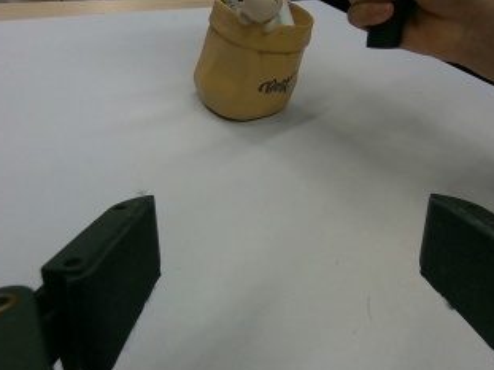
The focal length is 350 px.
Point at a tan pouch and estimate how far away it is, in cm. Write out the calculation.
Position in the image: (245, 73)
Edge pixels: (203, 45), (297, 71)
Size in the image = sqrt((297 - 203)**2 + (71 - 45)**2) = 98 px
Actual size ~ 7.4 cm
Distance from the camera = focal length * actual size / size in the image = 350 * 7.4 / 98 = 26.4 cm
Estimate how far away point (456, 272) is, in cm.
8.9
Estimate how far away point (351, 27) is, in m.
0.56
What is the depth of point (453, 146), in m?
0.33
